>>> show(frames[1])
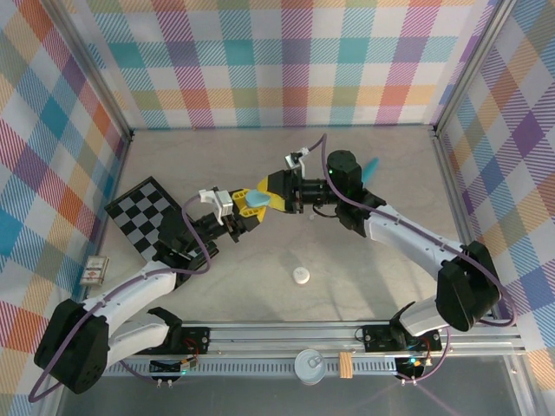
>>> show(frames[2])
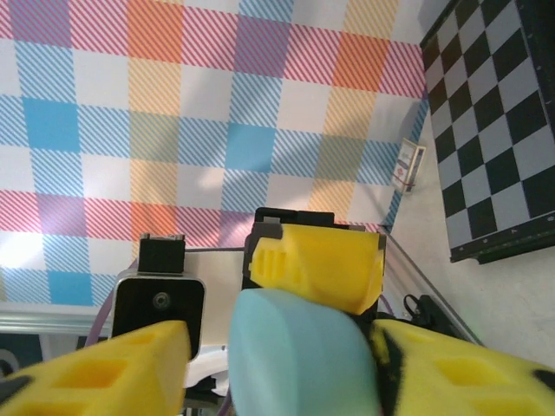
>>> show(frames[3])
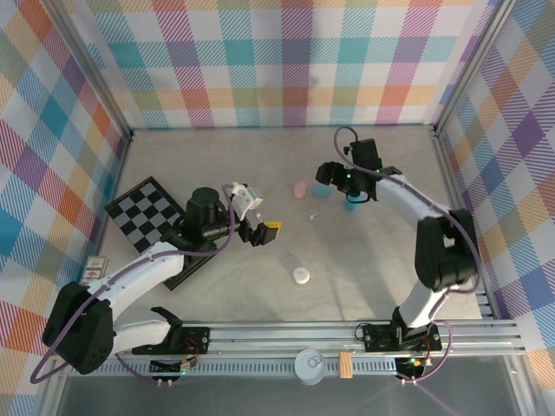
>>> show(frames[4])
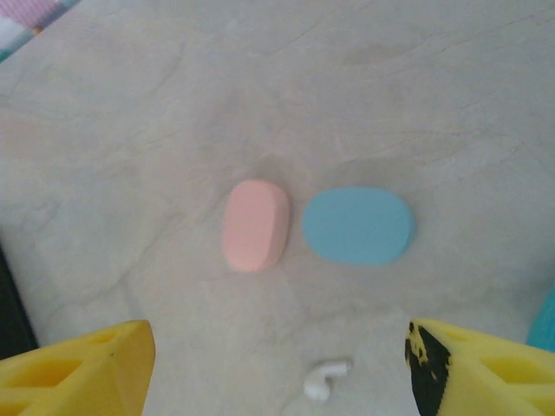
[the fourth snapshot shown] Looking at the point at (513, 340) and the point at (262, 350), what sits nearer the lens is the point at (513, 340).
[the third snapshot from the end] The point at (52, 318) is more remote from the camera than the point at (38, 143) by 0.139 m.
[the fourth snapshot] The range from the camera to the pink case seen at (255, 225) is 0.214 m.
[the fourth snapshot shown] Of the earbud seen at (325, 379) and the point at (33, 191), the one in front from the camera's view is the earbud seen at (325, 379).
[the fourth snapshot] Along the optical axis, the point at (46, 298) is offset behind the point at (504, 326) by 0.241 m.
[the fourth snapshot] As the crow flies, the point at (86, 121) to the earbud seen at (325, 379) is 0.356 m.
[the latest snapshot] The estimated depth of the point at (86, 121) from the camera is 0.377 m.
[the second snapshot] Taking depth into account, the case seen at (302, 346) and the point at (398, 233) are 0.608 m apart.
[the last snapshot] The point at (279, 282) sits 0.230 m from the camera.
